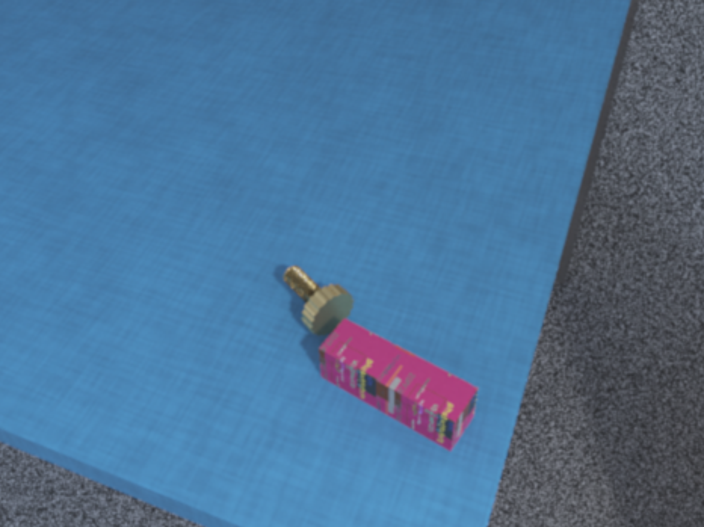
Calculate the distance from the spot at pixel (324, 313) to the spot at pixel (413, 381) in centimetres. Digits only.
8.5

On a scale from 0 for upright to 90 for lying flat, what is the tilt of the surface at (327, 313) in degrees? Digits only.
1

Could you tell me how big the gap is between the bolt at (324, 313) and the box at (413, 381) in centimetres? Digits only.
1.7

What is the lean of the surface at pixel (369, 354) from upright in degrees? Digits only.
90

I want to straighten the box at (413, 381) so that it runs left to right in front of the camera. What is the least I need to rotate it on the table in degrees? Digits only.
34

